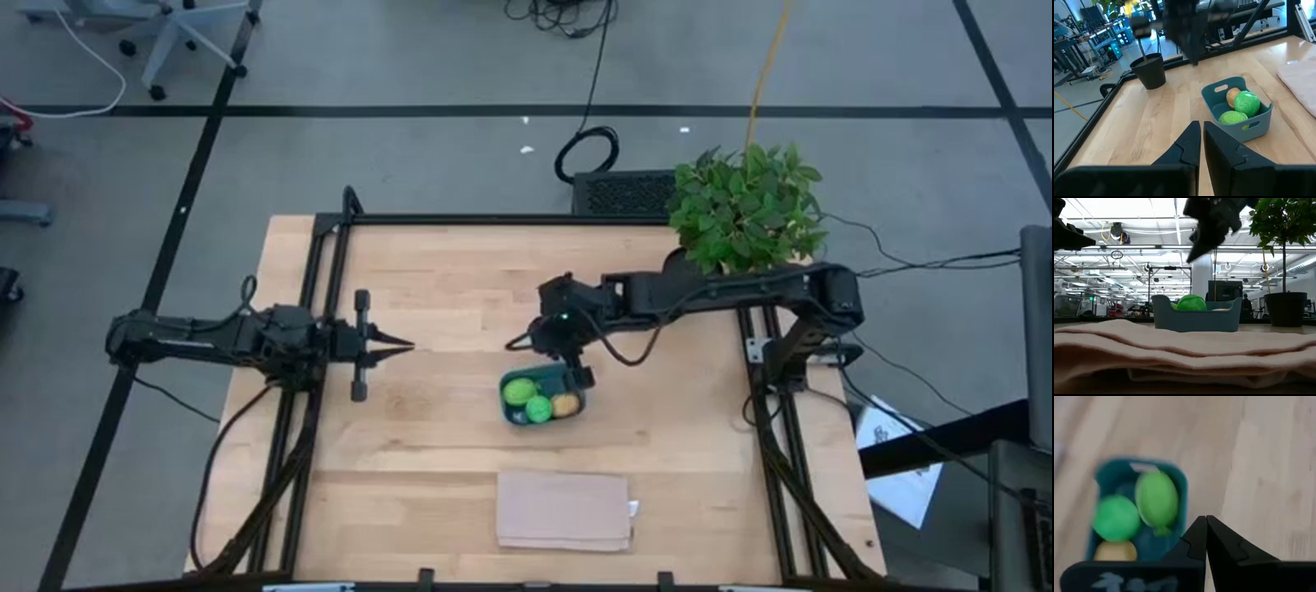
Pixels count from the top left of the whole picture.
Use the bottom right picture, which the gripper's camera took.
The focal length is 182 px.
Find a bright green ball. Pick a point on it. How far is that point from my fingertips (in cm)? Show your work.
Where the fingertips would meet: pixel (1204, 522), depth ~ 10.9 cm
Bright green ball: pixel (1116, 518), depth ~ 18.9 cm
Forward = object depth - fingertip depth = 18.9 - 10.9 = 8.0 cm
Right of the fingertips ~ -8.4 cm
Down from the fingertips ~ 1.0 cm
Total distance = sqrt(forward**2 + right**2 + down**2) = sqrt(8.0**2 + (-8.4)**2 + 1.0**2) = 11.6 cm
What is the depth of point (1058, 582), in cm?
20.9
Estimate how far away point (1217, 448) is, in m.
0.289
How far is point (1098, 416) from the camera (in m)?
0.275
